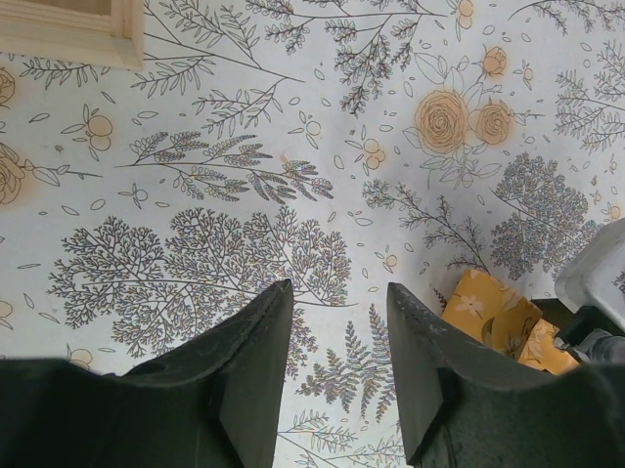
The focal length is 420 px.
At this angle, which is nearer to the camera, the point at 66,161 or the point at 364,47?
the point at 66,161

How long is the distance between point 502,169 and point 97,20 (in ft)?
0.798

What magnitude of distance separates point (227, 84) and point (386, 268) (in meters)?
0.141

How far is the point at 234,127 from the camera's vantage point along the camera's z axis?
22.5cm

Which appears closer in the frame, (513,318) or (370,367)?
(513,318)

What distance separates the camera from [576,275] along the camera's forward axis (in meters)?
0.145

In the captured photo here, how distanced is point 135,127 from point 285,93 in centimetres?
7.8

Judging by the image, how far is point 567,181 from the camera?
0.298 metres

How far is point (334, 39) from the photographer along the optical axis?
0.767 ft

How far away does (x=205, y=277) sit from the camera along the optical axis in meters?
0.231

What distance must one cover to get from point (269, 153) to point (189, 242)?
64mm

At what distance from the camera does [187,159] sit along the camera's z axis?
0.722 feet

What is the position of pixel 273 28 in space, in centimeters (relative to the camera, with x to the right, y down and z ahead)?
(-2.0, -10.8, 22.3)

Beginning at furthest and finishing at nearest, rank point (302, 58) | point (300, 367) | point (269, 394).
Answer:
point (300, 367) > point (302, 58) > point (269, 394)

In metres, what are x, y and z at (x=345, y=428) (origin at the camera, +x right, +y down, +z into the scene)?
(0.022, 0.127, 0.271)

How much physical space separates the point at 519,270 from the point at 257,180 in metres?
0.200

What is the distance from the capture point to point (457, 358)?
78 mm

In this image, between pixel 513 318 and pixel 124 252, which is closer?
pixel 124 252

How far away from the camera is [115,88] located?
0.206m

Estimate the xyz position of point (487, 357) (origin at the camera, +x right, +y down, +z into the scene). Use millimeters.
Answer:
(34, 24, 79)

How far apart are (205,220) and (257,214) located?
28 millimetres

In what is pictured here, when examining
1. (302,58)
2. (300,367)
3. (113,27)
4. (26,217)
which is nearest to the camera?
(113,27)

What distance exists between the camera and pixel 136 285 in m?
0.222
